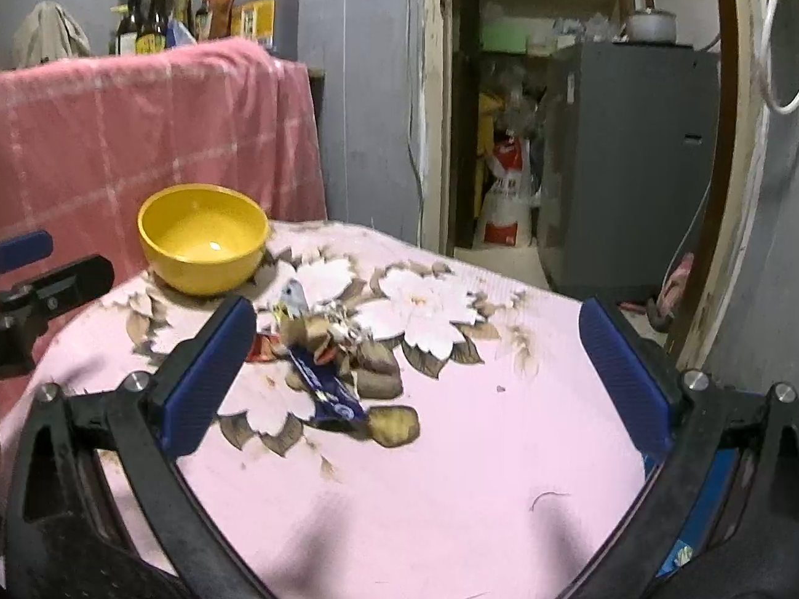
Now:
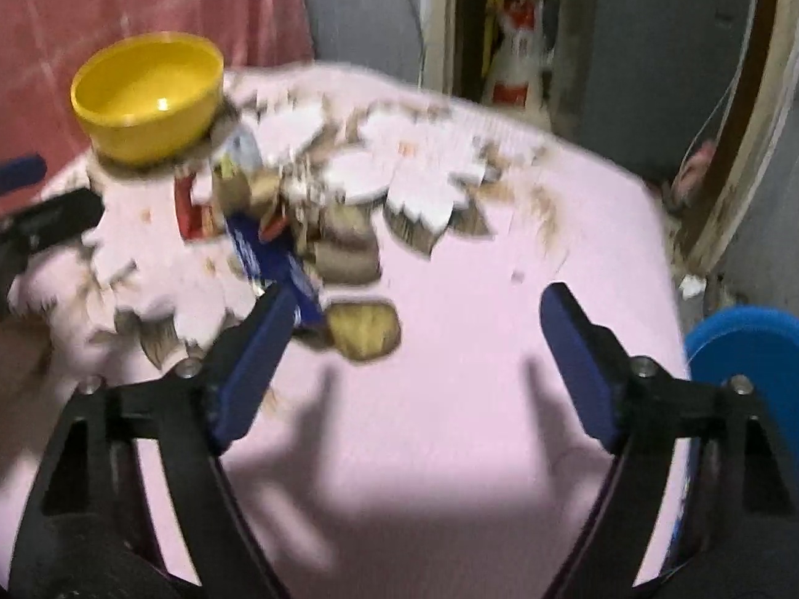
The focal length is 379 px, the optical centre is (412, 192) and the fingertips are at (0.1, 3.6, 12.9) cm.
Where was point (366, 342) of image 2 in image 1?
[396, 433]
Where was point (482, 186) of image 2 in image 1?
[475, 326]
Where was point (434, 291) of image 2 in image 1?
[442, 400]
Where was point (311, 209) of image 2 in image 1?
[351, 344]
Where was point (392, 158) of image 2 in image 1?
[407, 306]
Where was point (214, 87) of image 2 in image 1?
[262, 240]
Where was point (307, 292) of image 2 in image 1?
[353, 400]
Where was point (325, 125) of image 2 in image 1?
[353, 281]
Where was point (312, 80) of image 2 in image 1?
[338, 242]
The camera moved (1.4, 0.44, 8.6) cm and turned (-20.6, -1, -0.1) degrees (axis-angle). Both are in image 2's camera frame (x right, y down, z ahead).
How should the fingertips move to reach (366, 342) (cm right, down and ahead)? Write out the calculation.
In image 1: (396, 433)
Lens distortion: too large to triangulate
Depth ≈ 15.4 cm
Right of the camera ≈ -2.0 cm
Down from the camera ≈ 6.5 cm
Offset = (right, down, depth) − fingertips = (-2.0, 6.5, 15.4) − (0.1, 3.6, 12.9) = (-2.1, 2.9, 2.5) cm
Would closing now pinch that exact spot? no
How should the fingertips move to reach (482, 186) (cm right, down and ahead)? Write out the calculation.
In image 1: (475, 326)
Lens distortion: small
Without the rotation = (475, 326) rotated by (20.6, 1, 0.1) degrees = (478, 185)
Parallax in x = 478 − 482 = -4 px, too small to triangulate
Depth ≈ 22.4 cm
Right of the camera = (x − centre x) × depth ÷ focal length = (482 − 412) × 22.4 ÷ 379 = 4.1 cm
Down from the camera = (y − centre y) × depth ÷ focal length = (186 − 192) × 22.4 ÷ 379 = -0.4 cm
Offset = (right, down, depth) − fingertips = (4.1, -0.4, 22.4) − (0.1, 3.6, 12.9) = (4.0, -4.0, 9.5) cm
Would closing now pinch that exact spot? no
